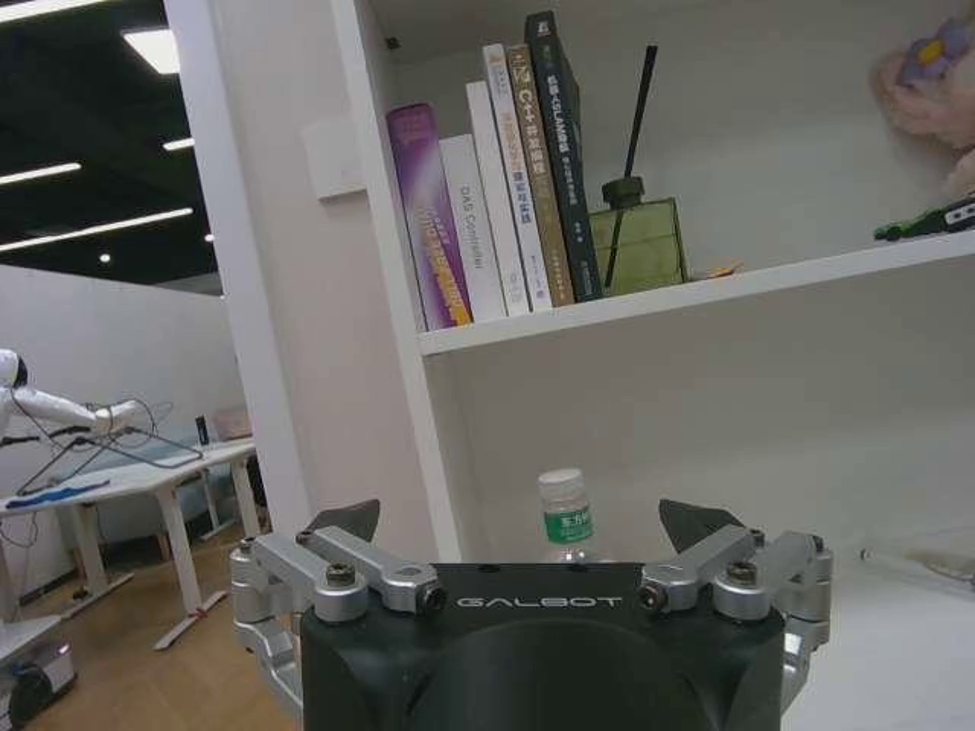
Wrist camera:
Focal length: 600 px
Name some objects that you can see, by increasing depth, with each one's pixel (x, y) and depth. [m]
- clear plastic bottle: [565, 501], 0.512 m
- white desk: [899, 655], 0.514 m
- white book: [494, 55], 0.521 m
- black book: [558, 92], 0.522 m
- brown book: [530, 121], 0.524 m
- white book: [488, 150], 0.527 m
- purple book: [413, 128], 0.532 m
- white book: [459, 154], 0.533 m
- green glass diffuser bottle: [639, 245], 0.590 m
- clear plastic object: [942, 561], 0.627 m
- pink plush toy: [928, 89], 0.649 m
- white desk: [131, 478], 2.839 m

